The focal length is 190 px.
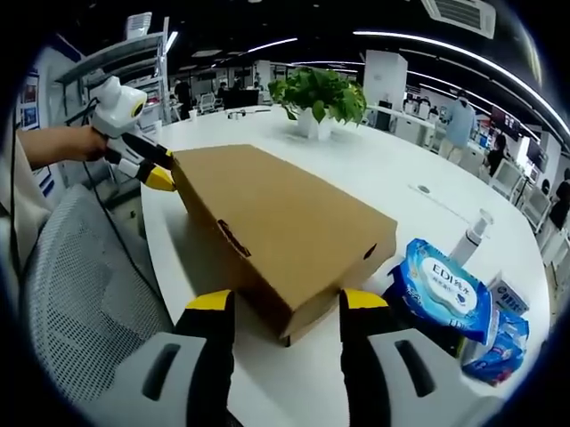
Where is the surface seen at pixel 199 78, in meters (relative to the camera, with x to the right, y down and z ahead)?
(-2.841, -4.344, 4.597)

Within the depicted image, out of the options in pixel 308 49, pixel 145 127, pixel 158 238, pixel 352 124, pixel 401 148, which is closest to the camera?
pixel 158 238

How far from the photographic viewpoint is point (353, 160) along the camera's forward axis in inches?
20.93

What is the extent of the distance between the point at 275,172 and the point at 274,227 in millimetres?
90

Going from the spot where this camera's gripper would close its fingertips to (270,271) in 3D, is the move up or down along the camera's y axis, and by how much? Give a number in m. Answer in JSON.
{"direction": "up", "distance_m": 0.021}

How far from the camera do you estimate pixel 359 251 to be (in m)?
0.117

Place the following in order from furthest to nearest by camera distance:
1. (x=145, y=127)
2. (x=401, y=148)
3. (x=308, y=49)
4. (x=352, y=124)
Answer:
(x=308, y=49), (x=145, y=127), (x=352, y=124), (x=401, y=148)

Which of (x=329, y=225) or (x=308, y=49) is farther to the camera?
(x=308, y=49)

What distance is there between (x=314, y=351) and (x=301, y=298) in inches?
4.70

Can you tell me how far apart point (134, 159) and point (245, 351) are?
0.911 ft

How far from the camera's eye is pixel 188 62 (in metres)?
4.230

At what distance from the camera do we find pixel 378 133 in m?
0.872

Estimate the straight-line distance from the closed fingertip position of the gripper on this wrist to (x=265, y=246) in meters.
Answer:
0.042

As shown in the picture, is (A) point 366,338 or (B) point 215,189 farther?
(B) point 215,189

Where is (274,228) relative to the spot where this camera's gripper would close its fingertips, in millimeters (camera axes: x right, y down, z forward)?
(-19, -43, 2)

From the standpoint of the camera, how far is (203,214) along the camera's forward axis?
150mm

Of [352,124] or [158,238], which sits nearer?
[158,238]

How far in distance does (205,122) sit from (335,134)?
84.9 cm

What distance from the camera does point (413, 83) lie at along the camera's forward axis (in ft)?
13.383

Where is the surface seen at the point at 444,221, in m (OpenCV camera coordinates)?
(0.355, 0.027, 0.308)

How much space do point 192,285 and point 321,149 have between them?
0.551 meters

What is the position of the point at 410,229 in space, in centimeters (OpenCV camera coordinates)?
(23.0, 3.7, 29.3)

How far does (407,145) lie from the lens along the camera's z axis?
76.4cm

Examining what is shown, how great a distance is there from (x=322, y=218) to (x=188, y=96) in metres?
6.145

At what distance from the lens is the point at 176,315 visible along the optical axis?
0.170 meters

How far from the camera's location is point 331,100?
0.555 meters

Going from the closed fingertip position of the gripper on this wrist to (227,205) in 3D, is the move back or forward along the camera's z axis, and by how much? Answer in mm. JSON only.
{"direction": "forward", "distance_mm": 19}
